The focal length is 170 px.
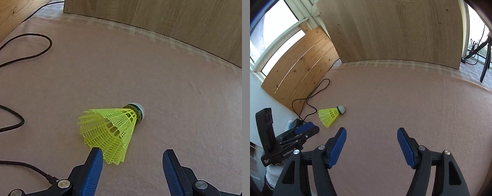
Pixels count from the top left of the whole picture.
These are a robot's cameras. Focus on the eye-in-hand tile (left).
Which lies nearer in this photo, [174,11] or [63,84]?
[63,84]

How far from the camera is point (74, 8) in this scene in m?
0.353

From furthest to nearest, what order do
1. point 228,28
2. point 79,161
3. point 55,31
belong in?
point 228,28 → point 55,31 → point 79,161

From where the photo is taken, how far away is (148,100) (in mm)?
244

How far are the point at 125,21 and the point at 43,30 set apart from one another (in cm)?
18.8

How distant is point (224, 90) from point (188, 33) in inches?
6.44

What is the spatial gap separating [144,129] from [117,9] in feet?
0.935

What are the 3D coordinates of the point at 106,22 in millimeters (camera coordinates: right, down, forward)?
(-35, -176, 362)

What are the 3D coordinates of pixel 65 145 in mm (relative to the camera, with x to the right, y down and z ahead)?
(-64, 53, 179)

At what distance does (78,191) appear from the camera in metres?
0.071

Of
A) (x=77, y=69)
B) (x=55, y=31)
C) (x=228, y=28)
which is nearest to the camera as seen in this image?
(x=77, y=69)

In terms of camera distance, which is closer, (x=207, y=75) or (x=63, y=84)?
(x=63, y=84)

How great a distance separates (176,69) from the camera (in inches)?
12.02

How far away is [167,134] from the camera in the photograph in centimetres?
21.5

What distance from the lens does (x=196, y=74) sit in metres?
0.312

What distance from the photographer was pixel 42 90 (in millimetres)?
218

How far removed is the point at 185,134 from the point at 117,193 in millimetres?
125

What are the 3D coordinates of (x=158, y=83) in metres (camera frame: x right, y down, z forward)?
(0.062, -0.024, 0.270)

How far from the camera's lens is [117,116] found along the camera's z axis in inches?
6.24

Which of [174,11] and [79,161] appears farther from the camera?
[174,11]

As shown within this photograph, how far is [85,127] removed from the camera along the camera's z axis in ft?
0.582

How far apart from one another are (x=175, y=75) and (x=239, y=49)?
0.821 ft

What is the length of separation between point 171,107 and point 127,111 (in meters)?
0.091
